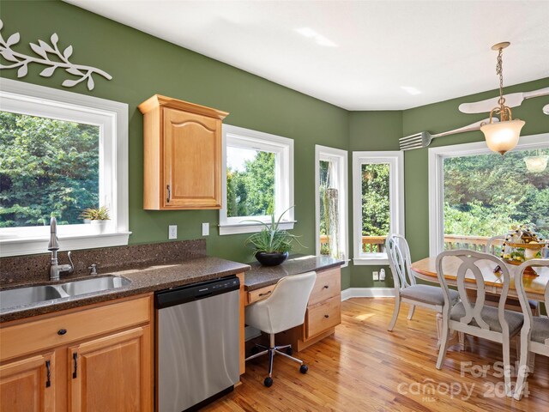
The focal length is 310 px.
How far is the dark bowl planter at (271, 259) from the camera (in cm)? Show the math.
Edge pixels: (254, 256), (287, 256)
Actual size ≈ 31.0 cm
Size in the image = 287 - 254 = 33 px
Depth = focal length × actual size / size in the image = 310 × 31.0 / 33 = 291.2 cm
